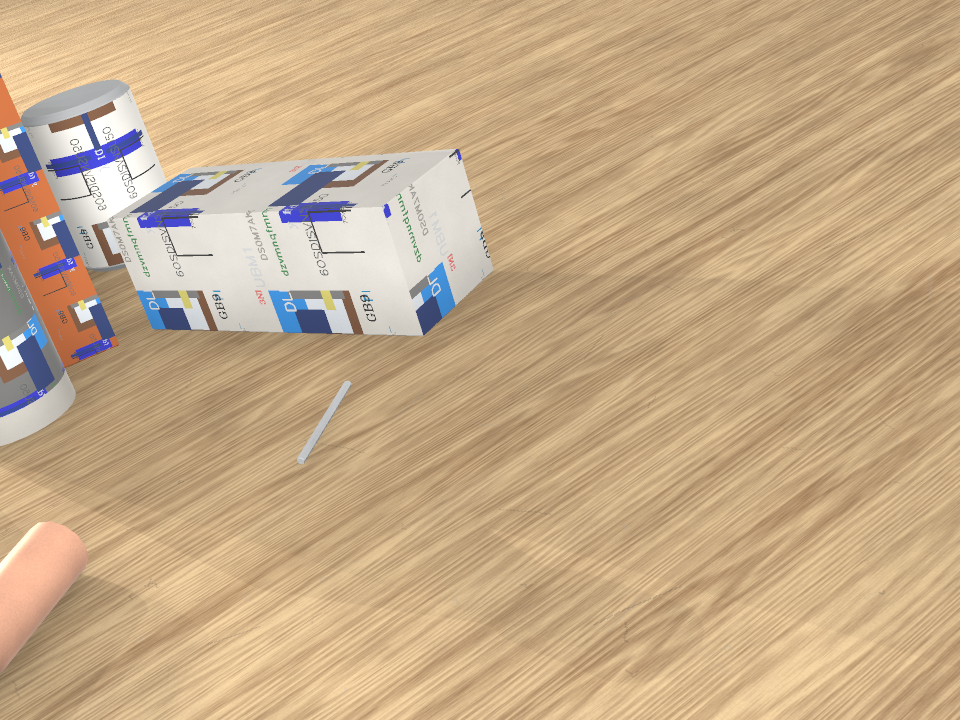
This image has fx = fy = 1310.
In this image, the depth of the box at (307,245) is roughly 658 mm.
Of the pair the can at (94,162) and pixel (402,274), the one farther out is the can at (94,162).
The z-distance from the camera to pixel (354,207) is 630 mm.
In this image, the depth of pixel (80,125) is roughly 827 mm.
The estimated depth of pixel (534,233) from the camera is 732 mm.
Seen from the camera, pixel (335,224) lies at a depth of 640 mm.
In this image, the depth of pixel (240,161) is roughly 1032 mm.
